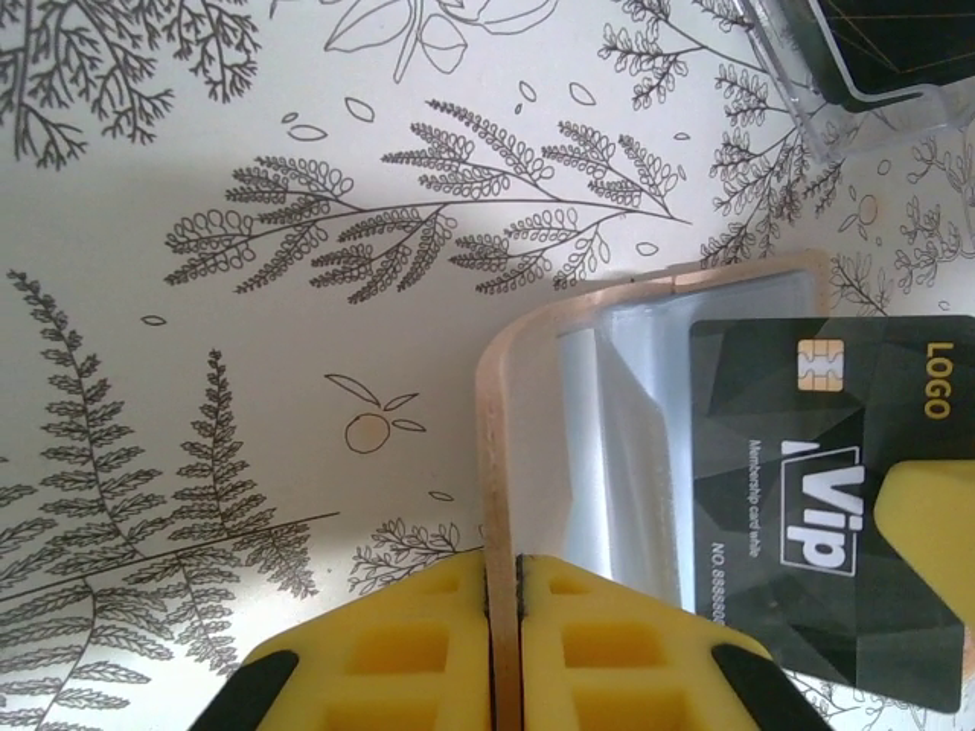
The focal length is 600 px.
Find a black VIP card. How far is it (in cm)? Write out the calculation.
Pixel: (811, 407)
Edges: (832, 319), (832, 679)
Size in pixels = 679 - 319 = 360 px
Real size ≈ 8.1 cm
Depth = focal length × real size / size in pixels = 600 × 8.1 / 360 = 13.5 cm
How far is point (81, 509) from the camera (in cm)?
9.3
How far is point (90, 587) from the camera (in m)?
0.095
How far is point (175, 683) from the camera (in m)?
0.103
